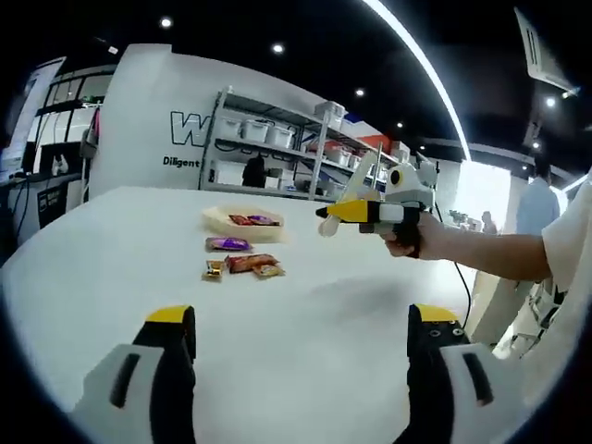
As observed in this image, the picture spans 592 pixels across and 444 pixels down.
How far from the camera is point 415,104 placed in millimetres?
2857

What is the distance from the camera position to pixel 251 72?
2281 mm

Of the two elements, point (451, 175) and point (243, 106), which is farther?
point (451, 175)

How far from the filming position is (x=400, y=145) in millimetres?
4210

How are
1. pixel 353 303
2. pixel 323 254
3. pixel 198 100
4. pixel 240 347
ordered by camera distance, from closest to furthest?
pixel 240 347 → pixel 353 303 → pixel 323 254 → pixel 198 100

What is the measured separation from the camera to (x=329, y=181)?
286.2 cm

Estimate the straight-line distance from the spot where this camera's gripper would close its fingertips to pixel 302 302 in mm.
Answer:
114

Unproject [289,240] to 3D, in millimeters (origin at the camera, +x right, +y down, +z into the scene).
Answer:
(-25, 43, 462)

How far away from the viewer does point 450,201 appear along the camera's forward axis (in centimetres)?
405.0

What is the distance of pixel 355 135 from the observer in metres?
3.655

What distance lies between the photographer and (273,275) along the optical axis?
27.9 centimetres

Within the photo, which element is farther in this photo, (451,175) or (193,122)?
(451,175)

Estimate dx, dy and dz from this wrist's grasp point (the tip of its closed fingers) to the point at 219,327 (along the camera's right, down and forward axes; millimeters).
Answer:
(-73, 50, 31)

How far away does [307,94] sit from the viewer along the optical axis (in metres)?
2.928

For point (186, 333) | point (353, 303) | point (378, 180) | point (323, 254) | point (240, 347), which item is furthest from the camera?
point (378, 180)

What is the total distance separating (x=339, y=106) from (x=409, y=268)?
2993 mm

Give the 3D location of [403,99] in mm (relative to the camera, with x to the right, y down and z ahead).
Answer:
(2024, -2395, 2831)

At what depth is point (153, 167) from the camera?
6.308 feet

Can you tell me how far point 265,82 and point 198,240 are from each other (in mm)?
3076

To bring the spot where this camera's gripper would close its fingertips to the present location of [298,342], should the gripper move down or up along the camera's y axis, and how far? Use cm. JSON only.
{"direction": "down", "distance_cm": 6.3}

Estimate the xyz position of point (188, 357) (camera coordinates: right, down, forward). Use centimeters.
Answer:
(-5.0, 6.0, 6.1)

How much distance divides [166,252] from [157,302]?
0.132 metres

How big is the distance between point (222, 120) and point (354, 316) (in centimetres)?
230.6

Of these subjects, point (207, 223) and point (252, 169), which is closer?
point (207, 223)

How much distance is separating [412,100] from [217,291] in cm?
419.0

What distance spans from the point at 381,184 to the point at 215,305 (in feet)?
14.342

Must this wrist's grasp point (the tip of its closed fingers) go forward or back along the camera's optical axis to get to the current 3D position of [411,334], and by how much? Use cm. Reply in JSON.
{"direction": "back", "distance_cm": 4.6}
